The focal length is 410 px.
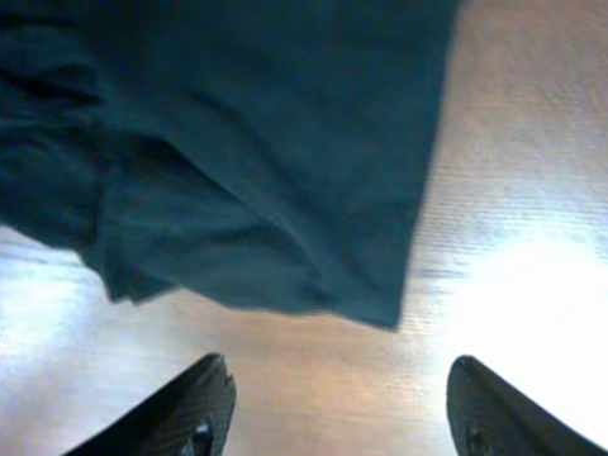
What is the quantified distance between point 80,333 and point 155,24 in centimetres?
21.2

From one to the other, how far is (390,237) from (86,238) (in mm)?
171

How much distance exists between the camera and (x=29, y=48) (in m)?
0.207

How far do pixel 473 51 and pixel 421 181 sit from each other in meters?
0.065

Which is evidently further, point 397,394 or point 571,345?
point 397,394

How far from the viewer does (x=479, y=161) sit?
19.6cm

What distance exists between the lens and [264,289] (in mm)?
245

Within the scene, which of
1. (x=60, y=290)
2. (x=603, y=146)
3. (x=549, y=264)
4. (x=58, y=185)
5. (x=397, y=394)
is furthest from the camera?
(x=60, y=290)

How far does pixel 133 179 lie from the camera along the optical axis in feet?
0.728

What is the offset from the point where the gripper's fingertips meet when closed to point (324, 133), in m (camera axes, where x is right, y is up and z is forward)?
(0.003, 0.081, 0.108)

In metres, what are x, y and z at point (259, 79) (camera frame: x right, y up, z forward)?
(-0.021, 0.071, 0.199)

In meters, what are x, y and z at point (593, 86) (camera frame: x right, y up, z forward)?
(0.130, 0.064, 0.173)

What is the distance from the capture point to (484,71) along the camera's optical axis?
18.1 cm

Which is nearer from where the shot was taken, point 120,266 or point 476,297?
point 476,297

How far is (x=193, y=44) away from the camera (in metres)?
0.198

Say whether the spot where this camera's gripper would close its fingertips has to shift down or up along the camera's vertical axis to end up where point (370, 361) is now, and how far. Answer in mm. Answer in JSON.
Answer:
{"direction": "down", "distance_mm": 49}

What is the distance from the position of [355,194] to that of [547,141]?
0.096 meters

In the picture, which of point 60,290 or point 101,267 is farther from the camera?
point 60,290

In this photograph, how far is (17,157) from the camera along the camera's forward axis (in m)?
0.230

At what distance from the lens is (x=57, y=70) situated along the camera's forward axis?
0.698ft

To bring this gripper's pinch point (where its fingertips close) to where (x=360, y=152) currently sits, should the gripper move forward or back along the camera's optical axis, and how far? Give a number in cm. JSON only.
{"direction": "forward", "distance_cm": 10.9}

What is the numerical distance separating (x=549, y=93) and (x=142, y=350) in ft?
0.945

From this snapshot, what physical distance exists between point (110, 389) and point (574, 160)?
0.335m

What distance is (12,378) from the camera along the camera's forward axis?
330mm

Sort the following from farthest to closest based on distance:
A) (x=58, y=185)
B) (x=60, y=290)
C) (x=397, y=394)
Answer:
1. (x=60, y=290)
2. (x=397, y=394)
3. (x=58, y=185)

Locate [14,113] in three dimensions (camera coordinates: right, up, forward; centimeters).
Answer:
(-14.4, 5.8, 21.7)

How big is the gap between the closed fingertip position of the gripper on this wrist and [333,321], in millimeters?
157
